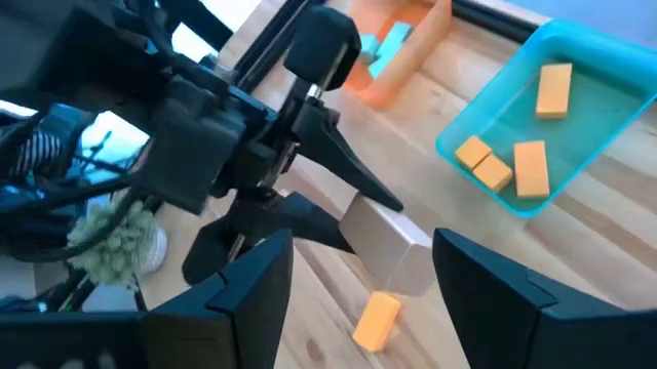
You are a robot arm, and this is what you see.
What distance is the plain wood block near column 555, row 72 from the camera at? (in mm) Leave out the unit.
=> 379
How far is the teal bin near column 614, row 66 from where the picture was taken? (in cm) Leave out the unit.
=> 33.7
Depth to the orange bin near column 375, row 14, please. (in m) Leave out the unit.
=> 0.534
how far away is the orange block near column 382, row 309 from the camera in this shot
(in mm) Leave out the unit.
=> 385
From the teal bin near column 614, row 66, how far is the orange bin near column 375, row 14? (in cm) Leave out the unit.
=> 33.3
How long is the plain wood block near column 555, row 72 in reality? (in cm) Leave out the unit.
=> 6.3
